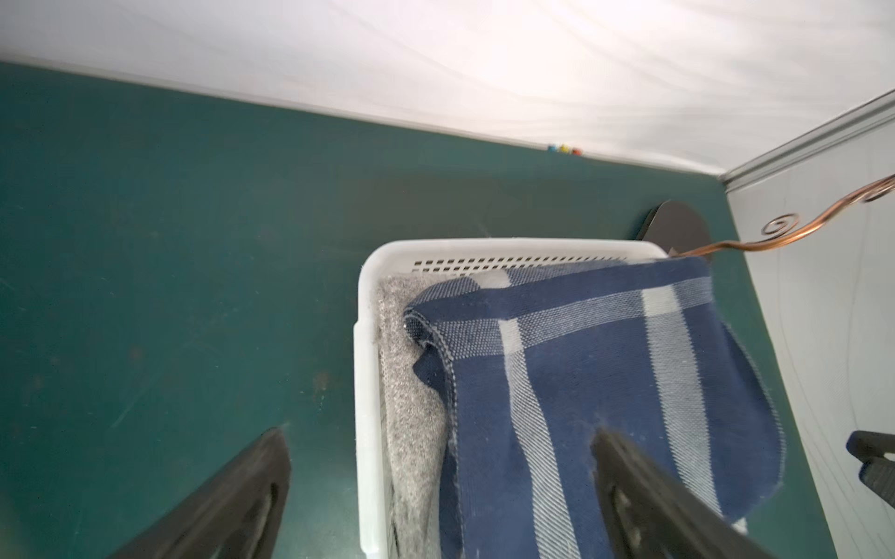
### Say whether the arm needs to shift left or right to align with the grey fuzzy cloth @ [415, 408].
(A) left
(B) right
(A)

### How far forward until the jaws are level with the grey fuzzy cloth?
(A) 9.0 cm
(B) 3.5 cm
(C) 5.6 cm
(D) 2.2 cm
(A)

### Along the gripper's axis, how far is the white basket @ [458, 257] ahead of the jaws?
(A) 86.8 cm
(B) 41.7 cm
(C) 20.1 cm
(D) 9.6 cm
(C)

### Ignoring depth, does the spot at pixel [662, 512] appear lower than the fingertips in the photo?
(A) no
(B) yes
(B)

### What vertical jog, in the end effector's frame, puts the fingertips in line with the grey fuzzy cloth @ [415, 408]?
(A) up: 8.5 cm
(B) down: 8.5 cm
(B)

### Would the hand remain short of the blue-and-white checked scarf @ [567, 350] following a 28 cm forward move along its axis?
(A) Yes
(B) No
(B)

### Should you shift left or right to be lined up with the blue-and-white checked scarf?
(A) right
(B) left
(A)

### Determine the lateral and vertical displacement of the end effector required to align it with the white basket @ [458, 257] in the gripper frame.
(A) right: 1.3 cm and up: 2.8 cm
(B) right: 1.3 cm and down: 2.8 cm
(B)

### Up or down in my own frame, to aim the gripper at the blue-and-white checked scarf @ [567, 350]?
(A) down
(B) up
(A)

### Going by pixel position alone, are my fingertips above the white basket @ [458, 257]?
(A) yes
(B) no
(B)

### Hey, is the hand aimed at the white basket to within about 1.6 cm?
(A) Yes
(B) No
(B)

